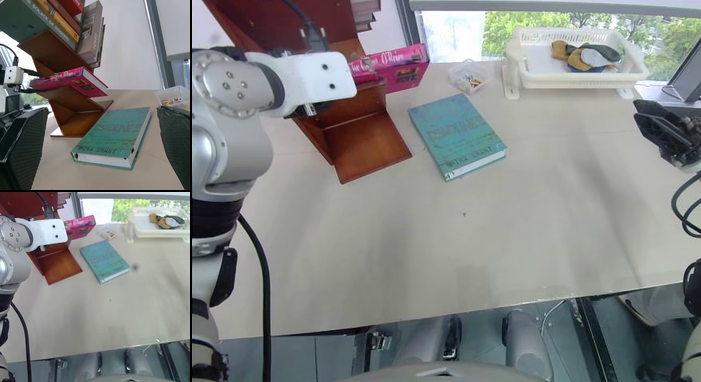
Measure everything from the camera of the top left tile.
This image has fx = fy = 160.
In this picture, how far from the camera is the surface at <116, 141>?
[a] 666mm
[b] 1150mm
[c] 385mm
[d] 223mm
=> [c] 385mm
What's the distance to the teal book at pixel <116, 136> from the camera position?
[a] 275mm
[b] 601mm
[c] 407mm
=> [c] 407mm
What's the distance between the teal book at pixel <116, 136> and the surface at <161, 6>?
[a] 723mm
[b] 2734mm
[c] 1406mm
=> [a] 723mm
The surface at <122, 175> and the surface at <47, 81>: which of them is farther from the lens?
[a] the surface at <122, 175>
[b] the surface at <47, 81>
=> [b] the surface at <47, 81>
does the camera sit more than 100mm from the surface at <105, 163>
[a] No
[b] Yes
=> [b] Yes
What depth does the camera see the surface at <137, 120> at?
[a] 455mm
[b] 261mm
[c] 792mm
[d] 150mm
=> [a] 455mm
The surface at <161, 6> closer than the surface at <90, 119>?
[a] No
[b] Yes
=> [a] No
